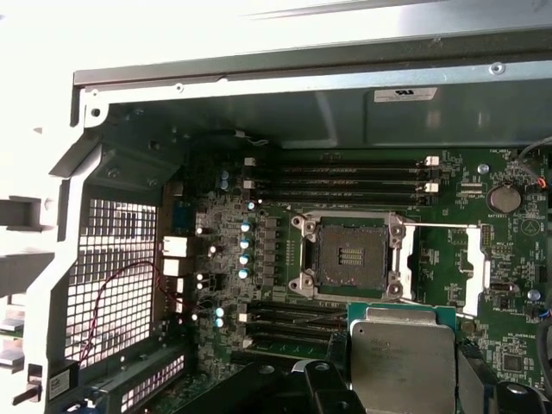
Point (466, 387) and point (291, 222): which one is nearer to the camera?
point (466, 387)
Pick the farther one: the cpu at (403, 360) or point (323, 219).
point (323, 219)
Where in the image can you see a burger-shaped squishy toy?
not visible
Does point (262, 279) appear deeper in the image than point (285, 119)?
yes
